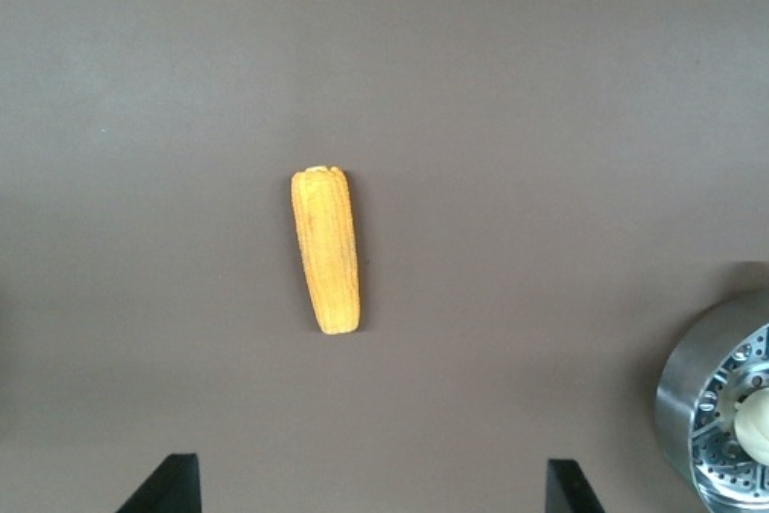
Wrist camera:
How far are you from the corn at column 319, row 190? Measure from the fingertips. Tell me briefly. I'd put it at 382 mm.
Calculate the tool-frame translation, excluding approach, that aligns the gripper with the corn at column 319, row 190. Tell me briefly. Go 72 mm to the left and 77 mm up.
